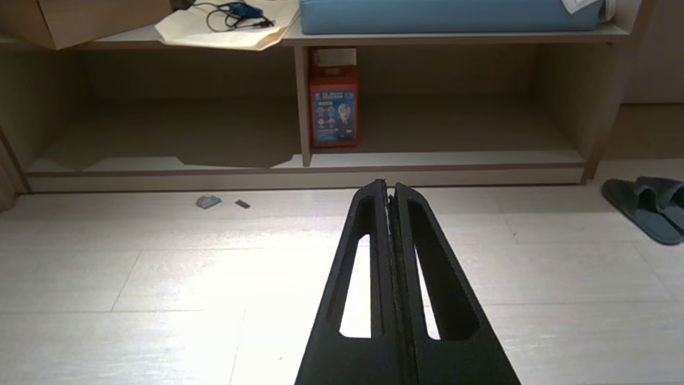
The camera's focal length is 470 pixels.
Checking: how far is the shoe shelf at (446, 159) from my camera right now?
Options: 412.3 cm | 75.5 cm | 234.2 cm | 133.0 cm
133.0 cm
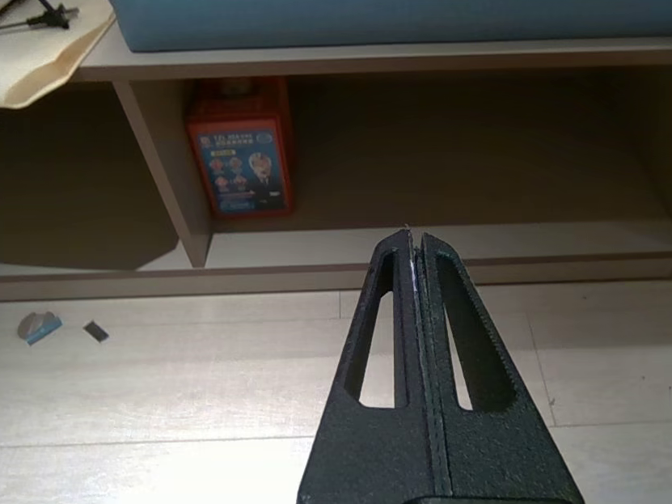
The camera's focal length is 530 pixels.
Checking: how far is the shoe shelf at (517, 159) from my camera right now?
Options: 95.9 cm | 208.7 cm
95.9 cm
